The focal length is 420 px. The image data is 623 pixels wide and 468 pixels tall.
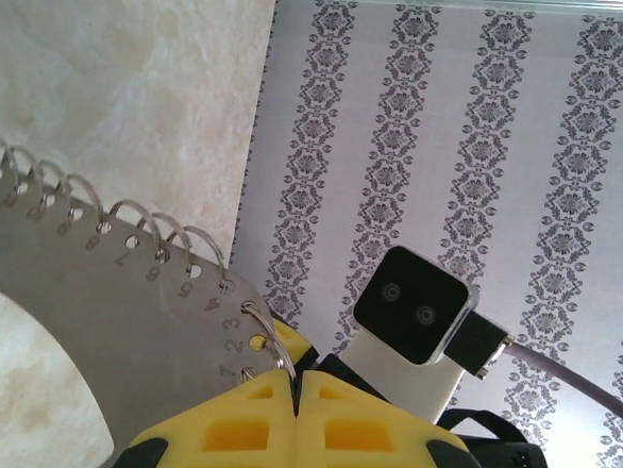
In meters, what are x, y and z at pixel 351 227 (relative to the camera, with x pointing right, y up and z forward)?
(0.064, 0.011, 0.686)

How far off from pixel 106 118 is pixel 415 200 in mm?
478

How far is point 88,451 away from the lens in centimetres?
36.2

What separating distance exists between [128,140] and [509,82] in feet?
1.852

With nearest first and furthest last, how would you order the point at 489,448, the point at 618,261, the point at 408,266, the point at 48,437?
the point at 408,266 < the point at 489,448 < the point at 48,437 < the point at 618,261

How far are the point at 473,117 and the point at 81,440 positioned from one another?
25.62 inches

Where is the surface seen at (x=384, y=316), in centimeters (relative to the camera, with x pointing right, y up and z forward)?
(3.2, -3.6, 18.6)

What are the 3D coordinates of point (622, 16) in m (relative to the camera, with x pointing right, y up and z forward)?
(0.442, 0.310, 0.618)

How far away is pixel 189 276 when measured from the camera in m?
0.143

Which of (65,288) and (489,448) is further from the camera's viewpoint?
(489,448)

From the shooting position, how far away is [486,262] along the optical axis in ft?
2.121

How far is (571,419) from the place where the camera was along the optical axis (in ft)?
2.035

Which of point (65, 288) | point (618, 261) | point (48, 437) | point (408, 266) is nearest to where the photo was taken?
point (65, 288)

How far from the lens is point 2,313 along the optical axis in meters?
0.251

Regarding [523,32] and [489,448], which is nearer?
[489,448]

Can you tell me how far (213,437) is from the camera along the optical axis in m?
0.069

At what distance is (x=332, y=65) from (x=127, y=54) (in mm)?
435

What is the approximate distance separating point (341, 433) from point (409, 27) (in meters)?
0.719

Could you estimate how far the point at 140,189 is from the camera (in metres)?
0.375

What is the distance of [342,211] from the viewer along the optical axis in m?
0.689

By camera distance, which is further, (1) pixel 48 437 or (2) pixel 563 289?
(2) pixel 563 289

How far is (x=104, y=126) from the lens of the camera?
315mm

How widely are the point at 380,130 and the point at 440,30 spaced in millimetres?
179
